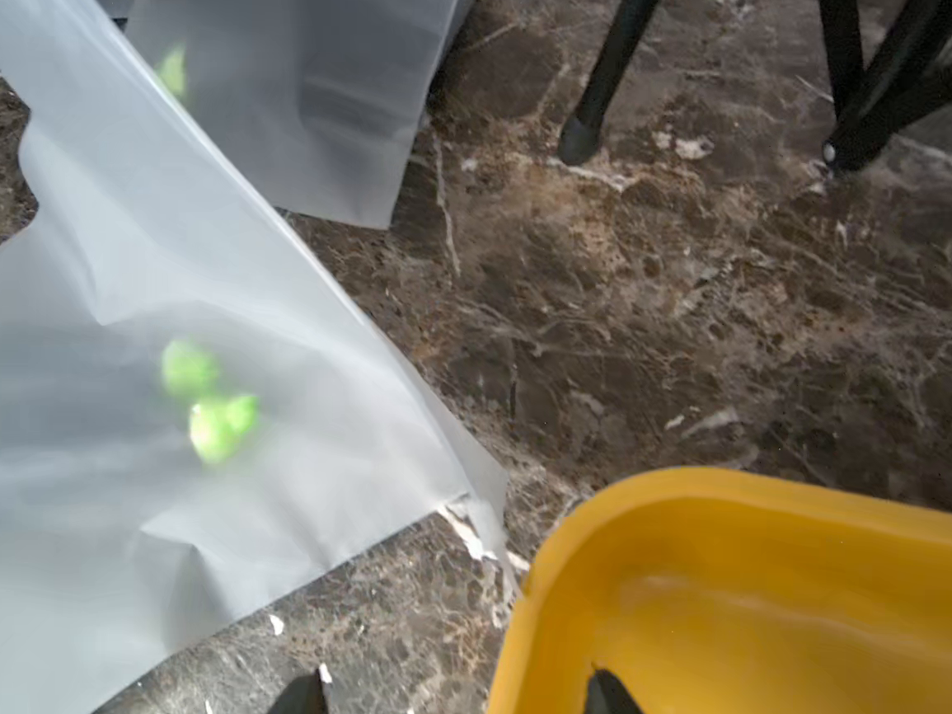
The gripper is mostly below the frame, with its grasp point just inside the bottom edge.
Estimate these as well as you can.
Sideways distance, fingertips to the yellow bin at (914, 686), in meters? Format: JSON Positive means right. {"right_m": 0.152}
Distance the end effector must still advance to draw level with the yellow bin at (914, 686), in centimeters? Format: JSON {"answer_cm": 5.9}
